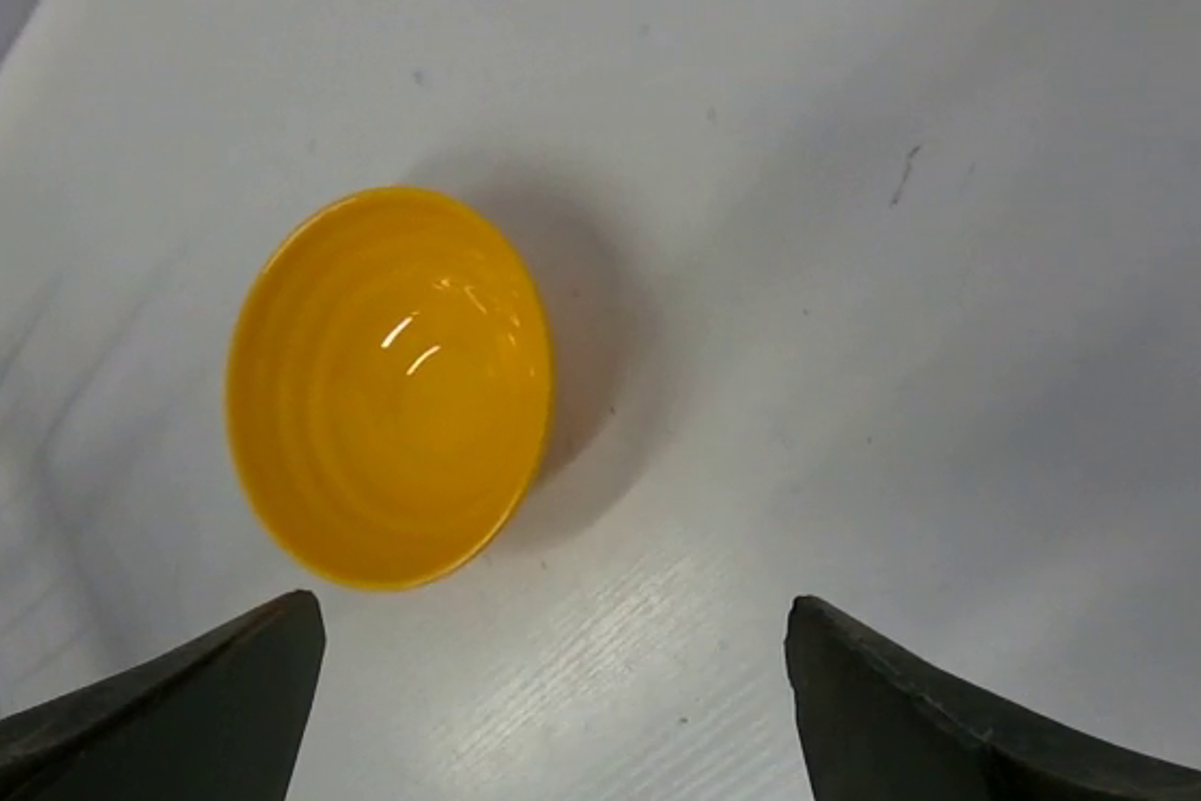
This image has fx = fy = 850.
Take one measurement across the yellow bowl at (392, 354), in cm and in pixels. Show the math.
True size: about 12.7 cm
Opposite edges: (389, 188), (389, 588)
Apparent size = 588 - 188 = 400 px
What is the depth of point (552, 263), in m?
0.299
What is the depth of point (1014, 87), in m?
0.239
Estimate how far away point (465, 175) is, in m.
0.312
